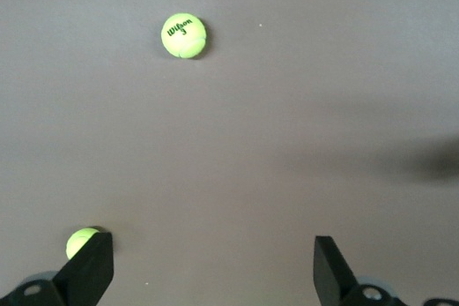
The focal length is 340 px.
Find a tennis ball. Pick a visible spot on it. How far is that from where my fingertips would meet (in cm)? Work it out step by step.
Where the fingertips would meet: at (213, 254), depth: about 16.4 cm
Tennis ball: at (184, 35), depth: about 51.0 cm
Forward = object depth - fingertip depth = 51.0 - 16.4 = 34.6 cm
Right of the fingertips: about -6.6 cm
Down from the fingertips: about -19.6 cm
Distance = sqrt(forward^2 + right^2 + down^2) = sqrt(34.6^2 + (-6.6)^2 + (-19.6)^2) = 40.3 cm
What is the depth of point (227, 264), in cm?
64.5
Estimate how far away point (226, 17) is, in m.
0.56
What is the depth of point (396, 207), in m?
0.60
